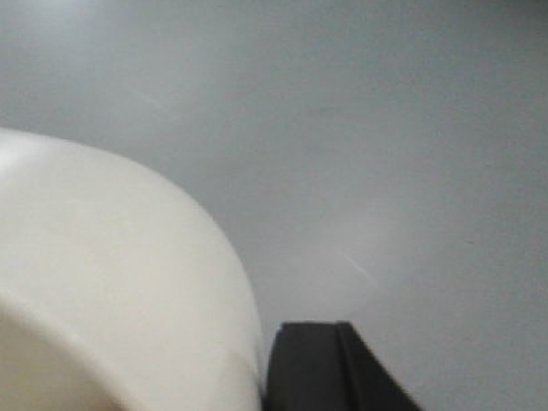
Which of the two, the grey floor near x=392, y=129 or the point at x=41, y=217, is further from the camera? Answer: The grey floor near x=392, y=129
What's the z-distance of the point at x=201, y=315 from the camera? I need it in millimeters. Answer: 117 millimeters
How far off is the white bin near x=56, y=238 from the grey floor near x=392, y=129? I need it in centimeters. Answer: 175.0 centimeters
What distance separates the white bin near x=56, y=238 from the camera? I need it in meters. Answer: 0.106 meters
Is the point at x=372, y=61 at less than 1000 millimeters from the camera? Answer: No
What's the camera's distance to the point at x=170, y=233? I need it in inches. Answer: 5.2 inches
